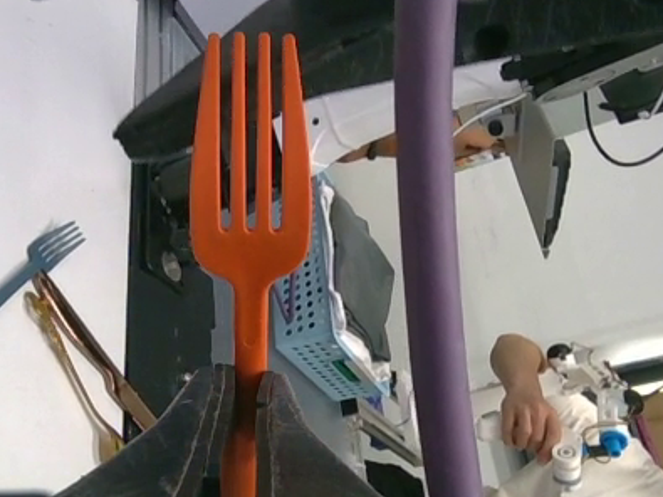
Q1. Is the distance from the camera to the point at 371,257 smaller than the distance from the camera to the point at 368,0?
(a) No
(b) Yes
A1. a

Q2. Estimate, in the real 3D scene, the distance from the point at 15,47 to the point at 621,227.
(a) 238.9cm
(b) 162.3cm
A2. a

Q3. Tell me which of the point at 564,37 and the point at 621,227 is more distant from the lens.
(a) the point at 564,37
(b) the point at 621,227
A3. b

